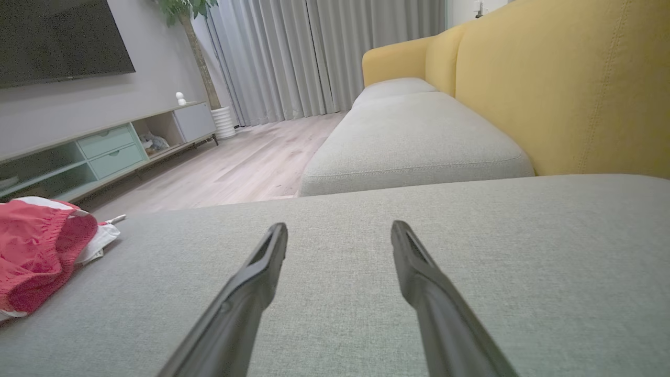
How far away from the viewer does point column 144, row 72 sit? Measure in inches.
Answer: Roughly 98.6 in
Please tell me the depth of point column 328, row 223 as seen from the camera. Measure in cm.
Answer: Roughly 33.9 cm
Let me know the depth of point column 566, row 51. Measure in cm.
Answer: Roughly 46.3 cm
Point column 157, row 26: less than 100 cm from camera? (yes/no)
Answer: No
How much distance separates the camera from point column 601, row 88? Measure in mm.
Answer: Roughly 409 mm
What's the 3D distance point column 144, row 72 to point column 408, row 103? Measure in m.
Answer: Roughly 2.763 m
